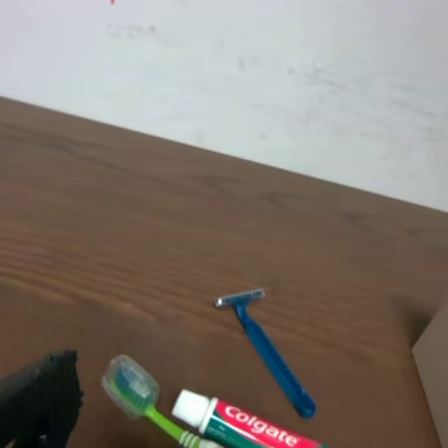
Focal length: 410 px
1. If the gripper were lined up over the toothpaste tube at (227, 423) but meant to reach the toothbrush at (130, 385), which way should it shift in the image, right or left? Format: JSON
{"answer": "left"}
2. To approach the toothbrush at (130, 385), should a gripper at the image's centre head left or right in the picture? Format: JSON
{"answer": "left"}
